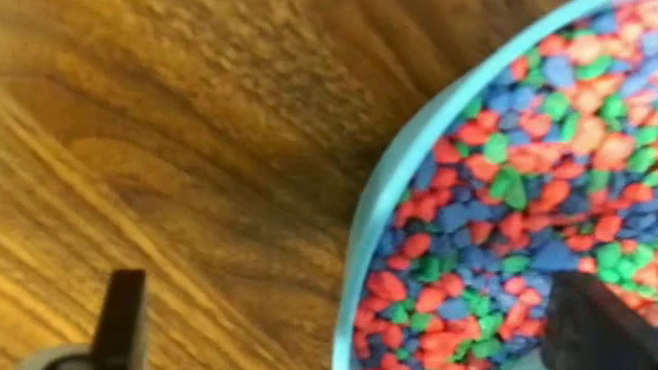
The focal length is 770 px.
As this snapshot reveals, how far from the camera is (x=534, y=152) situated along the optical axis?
0.244 meters

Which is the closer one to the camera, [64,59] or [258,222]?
[64,59]

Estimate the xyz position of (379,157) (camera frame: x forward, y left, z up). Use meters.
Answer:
(0.241, -0.015, 0.008)

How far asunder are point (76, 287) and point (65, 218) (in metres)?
0.022

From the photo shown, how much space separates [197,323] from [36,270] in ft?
0.173

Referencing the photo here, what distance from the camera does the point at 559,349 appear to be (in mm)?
164

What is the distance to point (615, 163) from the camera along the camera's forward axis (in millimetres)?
253

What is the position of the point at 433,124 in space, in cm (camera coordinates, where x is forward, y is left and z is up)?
(20.8, -2.6, 1.5)

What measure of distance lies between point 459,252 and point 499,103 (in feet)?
0.153

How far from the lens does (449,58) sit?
24.1cm

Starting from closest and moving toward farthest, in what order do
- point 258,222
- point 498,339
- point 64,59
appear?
point 64,59
point 258,222
point 498,339

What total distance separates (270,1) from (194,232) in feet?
0.230

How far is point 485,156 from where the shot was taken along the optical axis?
0.241 meters

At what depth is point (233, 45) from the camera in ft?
0.706

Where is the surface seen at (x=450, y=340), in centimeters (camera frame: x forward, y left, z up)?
(25.3, -3.8, -5.0)

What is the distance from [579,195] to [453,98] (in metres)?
0.067

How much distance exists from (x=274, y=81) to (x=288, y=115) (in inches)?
0.44

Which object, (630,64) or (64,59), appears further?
(630,64)

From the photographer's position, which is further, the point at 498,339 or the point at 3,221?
the point at 498,339

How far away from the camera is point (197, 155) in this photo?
22.0 centimetres

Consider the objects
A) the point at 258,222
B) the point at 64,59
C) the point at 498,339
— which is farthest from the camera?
the point at 498,339

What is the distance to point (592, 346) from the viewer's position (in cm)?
15.1

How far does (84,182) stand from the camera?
0.689 feet
